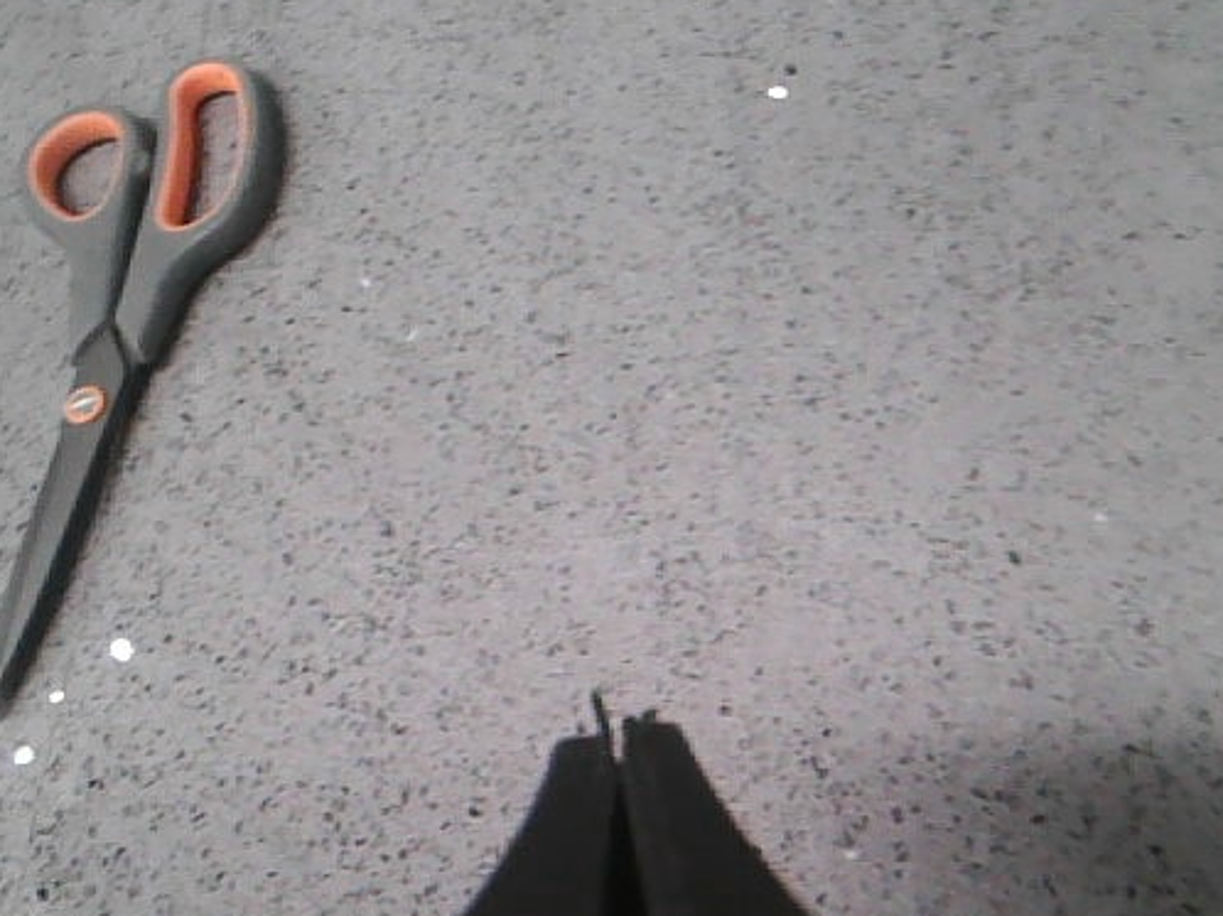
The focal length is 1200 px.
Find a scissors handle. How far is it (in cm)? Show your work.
Position in the image: (182, 249)
Edge pixels: (149, 204), (259, 230)
Apparent size = sqrt((259 - 149)^2 + (230 - 204)^2) = 113 px
Real size ≈ 3.2 cm
Depth = focal length * real size / apparent size = 1200 * 3.2 / 113 = 34.0 cm
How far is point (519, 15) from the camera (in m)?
0.358
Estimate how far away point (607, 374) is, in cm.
29.1
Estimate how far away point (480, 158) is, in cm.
33.3
